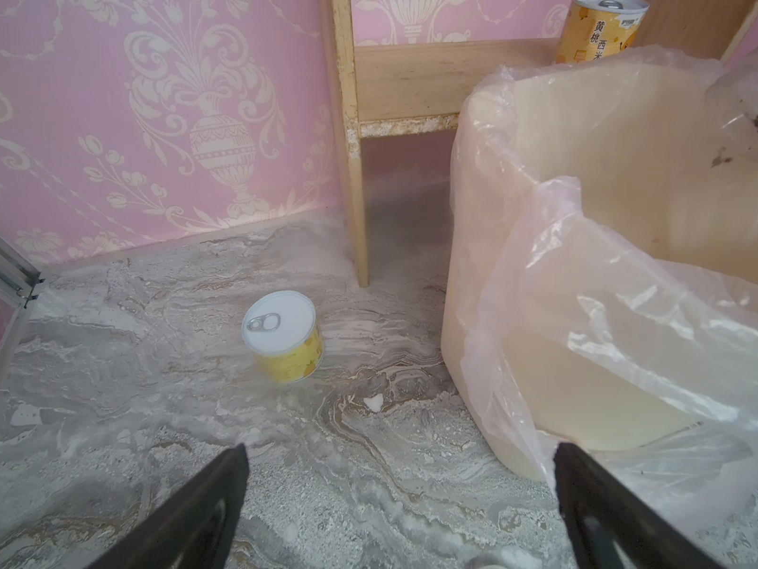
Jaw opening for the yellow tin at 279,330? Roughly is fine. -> 3 inches
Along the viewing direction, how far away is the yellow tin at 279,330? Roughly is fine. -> 13 inches
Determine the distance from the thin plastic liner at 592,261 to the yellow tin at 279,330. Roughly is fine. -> 12 inches
